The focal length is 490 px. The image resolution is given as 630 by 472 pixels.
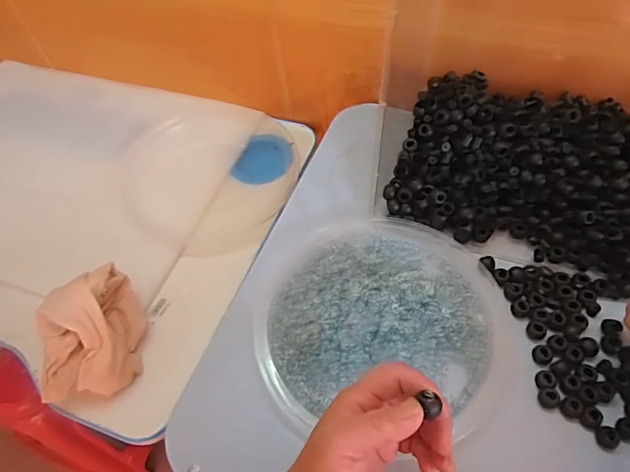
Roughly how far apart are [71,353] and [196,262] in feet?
0.572

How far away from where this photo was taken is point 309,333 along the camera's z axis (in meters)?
0.437

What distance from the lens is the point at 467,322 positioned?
44.4 cm

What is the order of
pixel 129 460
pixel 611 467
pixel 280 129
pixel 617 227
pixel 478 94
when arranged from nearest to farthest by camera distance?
pixel 611 467 → pixel 617 227 → pixel 478 94 → pixel 280 129 → pixel 129 460

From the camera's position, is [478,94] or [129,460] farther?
[129,460]

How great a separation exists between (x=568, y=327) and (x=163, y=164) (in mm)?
523

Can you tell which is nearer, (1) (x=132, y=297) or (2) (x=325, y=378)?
(2) (x=325, y=378)

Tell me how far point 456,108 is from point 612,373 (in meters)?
0.299

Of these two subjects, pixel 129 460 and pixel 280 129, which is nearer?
pixel 280 129

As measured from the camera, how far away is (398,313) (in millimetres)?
446

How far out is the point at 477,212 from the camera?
0.508m

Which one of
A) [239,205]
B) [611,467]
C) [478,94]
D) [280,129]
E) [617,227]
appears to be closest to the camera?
[611,467]

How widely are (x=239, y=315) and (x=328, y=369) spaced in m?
0.103

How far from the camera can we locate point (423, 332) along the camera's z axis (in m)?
0.443

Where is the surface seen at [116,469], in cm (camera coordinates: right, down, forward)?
(-42.4, 49.9, 101.3)

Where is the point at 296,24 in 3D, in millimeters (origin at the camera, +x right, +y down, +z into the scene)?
(-23, -262, 615)

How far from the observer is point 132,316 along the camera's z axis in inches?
21.24

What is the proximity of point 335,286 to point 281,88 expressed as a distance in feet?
1.151

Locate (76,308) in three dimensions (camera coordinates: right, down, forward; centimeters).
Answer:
(-24.5, 7.5, 49.6)

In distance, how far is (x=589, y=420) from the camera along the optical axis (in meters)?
0.402

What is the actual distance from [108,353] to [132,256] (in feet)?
0.471

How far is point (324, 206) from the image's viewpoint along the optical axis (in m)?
0.560

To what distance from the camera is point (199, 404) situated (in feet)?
1.395
